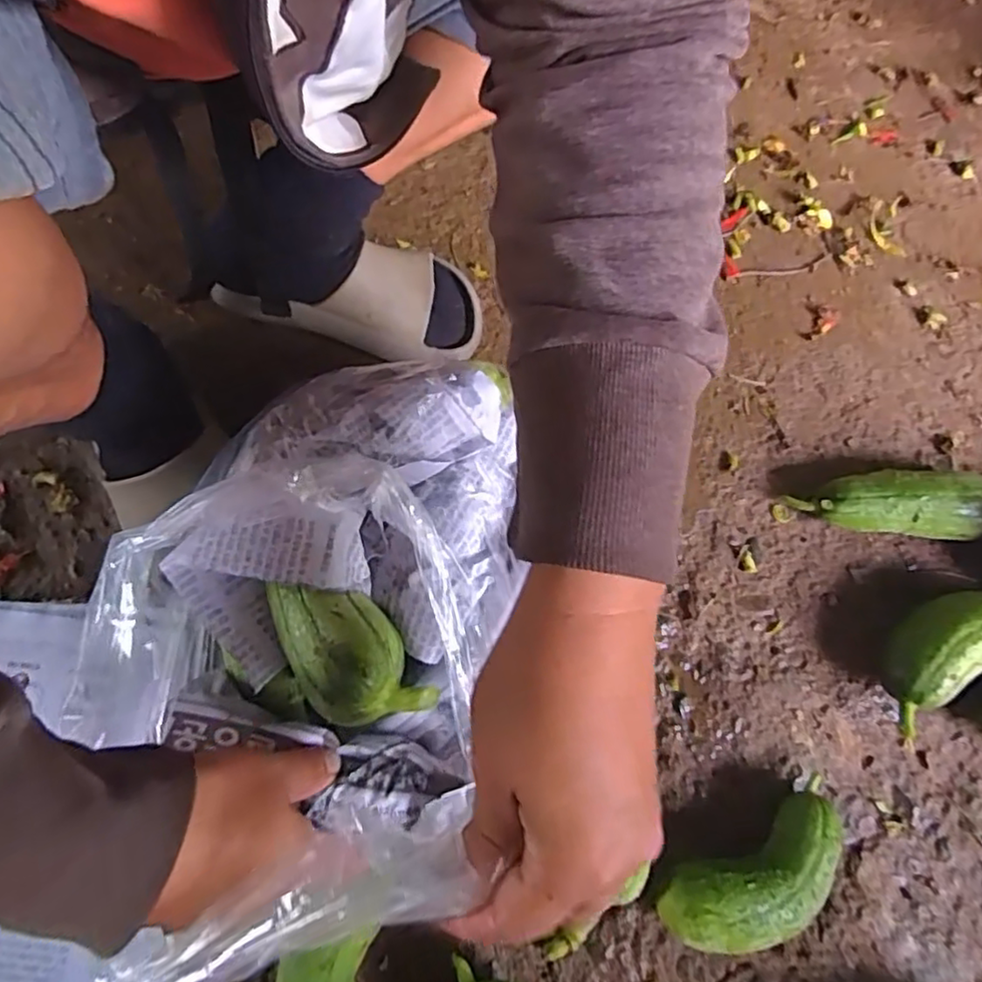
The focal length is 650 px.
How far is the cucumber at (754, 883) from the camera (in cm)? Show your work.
Edge pixels: (666, 929), (840, 818)
Real size ≈ 13.8 cm
Apparent size = √((840 - 666)² + (929 - 818)²) = 206 px
Distance from the camera = focal length · real size / apparent size = 650 · 13.8 / 206 = 43.5 cm
